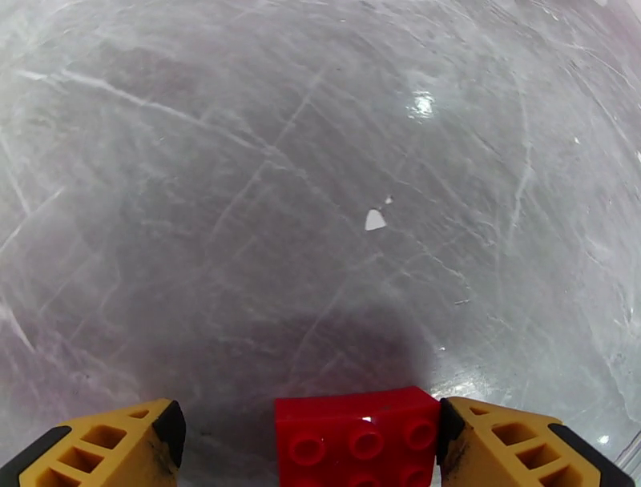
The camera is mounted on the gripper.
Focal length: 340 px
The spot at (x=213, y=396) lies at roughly 9.7 centimetres from the camera.
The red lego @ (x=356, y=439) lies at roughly 7.8 centimetres from the camera.
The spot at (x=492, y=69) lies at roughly 12.0 centimetres from the camera.
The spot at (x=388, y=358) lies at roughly 10.4 centimetres from the camera.
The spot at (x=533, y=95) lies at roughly 12.2 centimetres from the camera.
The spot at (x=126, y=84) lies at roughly 10.1 centimetres from the camera.
